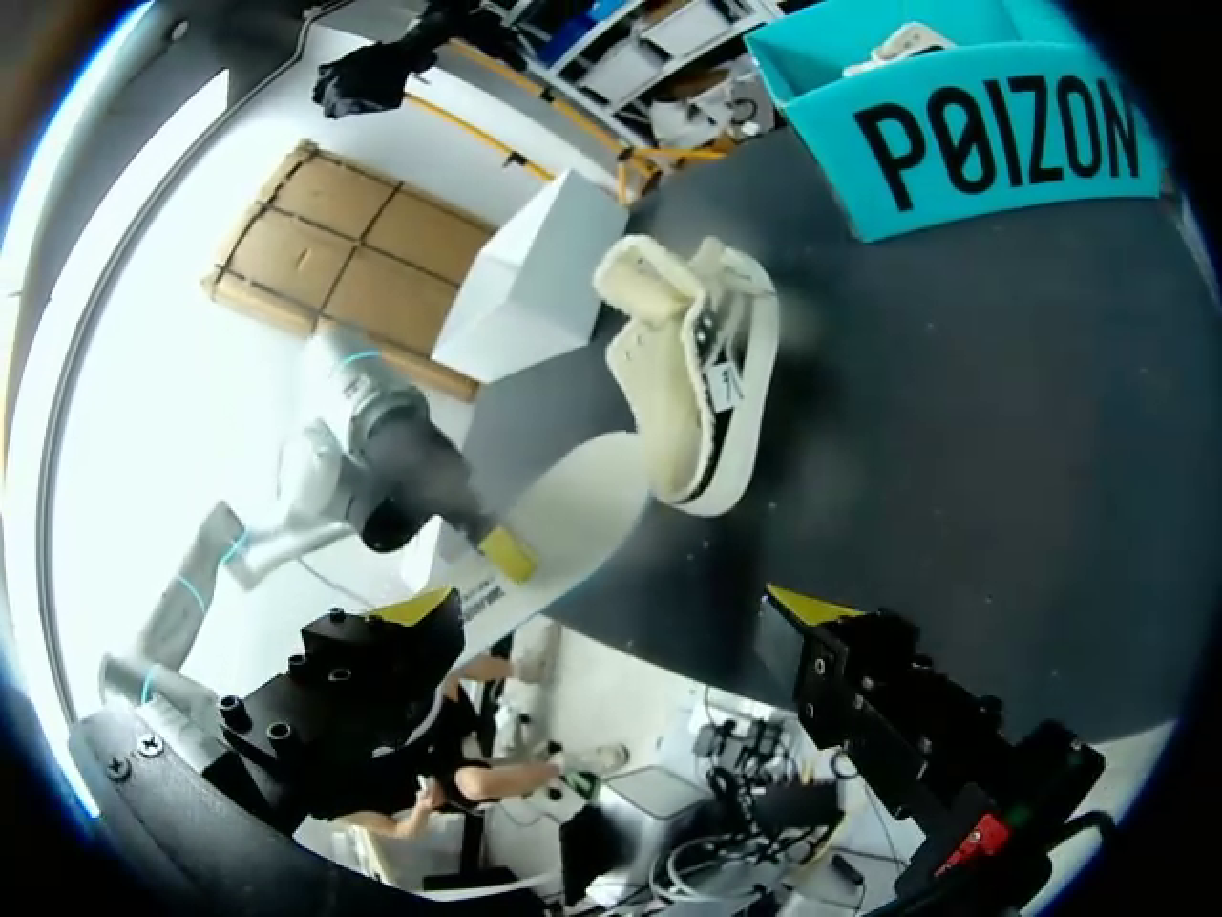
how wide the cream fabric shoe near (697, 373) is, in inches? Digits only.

5

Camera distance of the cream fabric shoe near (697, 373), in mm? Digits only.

272

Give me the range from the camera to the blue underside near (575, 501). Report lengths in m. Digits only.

0.30

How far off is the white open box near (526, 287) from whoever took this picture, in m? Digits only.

0.51

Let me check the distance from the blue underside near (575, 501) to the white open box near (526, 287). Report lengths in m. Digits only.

0.34

